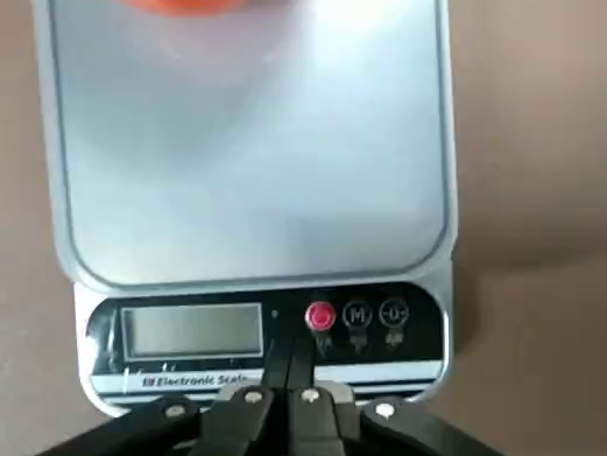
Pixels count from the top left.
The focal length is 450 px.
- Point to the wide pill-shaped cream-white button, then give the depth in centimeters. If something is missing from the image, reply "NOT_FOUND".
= NOT_FOUND
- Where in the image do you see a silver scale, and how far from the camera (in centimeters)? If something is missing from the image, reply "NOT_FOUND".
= x=248, y=161, 16 centimeters
